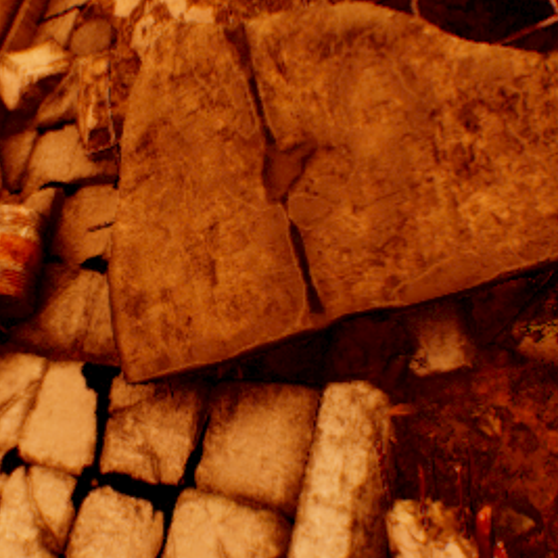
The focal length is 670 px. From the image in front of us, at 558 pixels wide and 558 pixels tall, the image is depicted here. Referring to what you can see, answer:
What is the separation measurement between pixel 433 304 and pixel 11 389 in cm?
353

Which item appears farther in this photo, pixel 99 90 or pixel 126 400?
pixel 99 90

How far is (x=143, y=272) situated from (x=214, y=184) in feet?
2.29

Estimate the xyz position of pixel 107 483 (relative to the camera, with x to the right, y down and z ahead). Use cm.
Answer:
(-117, 138, 439)

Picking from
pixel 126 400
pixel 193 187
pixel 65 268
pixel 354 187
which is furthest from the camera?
pixel 65 268

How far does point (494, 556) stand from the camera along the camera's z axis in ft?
9.49

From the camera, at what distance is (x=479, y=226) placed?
329 centimetres

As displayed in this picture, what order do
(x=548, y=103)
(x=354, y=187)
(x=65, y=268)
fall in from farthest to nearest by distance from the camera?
(x=65, y=268), (x=354, y=187), (x=548, y=103)

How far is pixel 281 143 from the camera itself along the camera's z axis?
376 cm

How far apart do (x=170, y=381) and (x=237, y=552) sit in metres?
1.14

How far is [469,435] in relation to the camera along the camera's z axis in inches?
142

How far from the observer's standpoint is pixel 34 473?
478 centimetres

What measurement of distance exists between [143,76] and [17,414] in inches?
112

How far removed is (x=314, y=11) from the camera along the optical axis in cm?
371

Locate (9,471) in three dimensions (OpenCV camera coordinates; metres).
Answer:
(-2.07, 1.47, 4.87)

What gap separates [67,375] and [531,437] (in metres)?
3.31

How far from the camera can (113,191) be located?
6.02m

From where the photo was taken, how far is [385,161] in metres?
3.48

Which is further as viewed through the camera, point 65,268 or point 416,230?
point 65,268

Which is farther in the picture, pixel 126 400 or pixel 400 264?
pixel 126 400

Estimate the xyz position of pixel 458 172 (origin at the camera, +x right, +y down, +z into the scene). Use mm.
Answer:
(832, -514, 3365)

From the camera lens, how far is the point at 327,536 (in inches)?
136

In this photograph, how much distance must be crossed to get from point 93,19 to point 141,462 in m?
5.34
